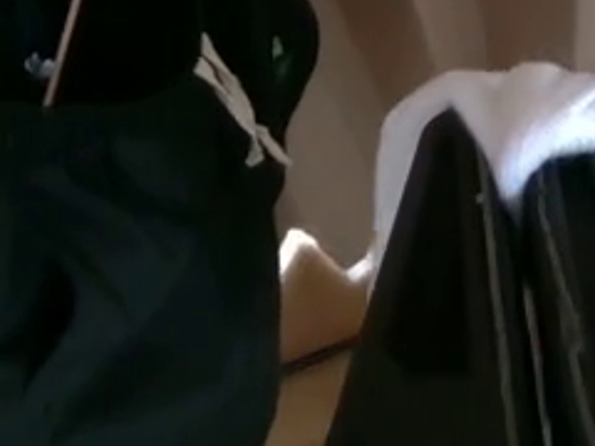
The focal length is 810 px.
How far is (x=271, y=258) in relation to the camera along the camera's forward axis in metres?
0.66

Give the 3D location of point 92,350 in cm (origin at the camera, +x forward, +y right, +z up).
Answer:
(43.3, -10.0, -6.3)

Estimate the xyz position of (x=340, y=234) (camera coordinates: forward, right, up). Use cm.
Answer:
(136.4, 7.7, -1.6)

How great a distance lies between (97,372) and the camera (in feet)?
1.45

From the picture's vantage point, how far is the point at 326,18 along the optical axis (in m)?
0.89

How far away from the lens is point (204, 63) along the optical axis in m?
0.49

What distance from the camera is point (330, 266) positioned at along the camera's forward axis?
1.45m

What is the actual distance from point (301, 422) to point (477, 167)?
1.31m

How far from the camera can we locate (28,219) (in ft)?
1.29

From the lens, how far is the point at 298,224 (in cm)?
130.2

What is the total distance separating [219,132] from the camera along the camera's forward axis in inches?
20.99

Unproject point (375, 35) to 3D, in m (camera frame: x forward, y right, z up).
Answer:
(0.916, 0.091, 0.218)

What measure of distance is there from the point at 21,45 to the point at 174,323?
0.18 m

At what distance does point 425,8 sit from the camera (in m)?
0.88
